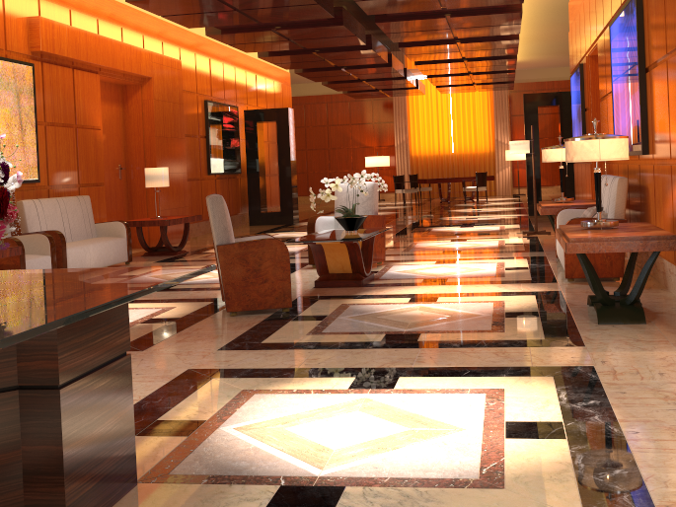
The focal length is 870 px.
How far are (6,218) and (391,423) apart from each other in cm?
181

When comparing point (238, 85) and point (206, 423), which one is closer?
point (206, 423)

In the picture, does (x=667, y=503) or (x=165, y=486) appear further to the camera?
(x=165, y=486)

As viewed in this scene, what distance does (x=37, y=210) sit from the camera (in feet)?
33.4

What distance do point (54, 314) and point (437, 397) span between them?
224 centimetres

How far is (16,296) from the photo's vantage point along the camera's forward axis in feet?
9.78

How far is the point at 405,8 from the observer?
1169 centimetres

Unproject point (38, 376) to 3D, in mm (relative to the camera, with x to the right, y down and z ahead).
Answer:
(-922, 376, 2760)

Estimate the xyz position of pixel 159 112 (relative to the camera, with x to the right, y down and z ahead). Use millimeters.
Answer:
(-2907, -2290, 14165)

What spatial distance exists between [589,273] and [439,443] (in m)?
2.76

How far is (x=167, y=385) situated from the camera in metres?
4.82

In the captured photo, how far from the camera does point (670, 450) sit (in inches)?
132

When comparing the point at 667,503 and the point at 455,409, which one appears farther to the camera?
the point at 455,409

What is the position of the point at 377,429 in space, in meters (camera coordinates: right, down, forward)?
(0.17, 0.75, 3.82)

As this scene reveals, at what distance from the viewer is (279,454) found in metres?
3.56

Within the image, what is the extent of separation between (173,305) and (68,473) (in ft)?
16.4

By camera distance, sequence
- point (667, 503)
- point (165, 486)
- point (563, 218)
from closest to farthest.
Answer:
1. point (667, 503)
2. point (165, 486)
3. point (563, 218)

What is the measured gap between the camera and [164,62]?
14.4m

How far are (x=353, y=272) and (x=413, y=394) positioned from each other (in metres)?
4.14

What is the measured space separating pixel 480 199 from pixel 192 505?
960 inches

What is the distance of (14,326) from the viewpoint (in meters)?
2.35

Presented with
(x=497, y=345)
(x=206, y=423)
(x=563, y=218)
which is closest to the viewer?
(x=206, y=423)

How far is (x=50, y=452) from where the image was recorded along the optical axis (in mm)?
2776
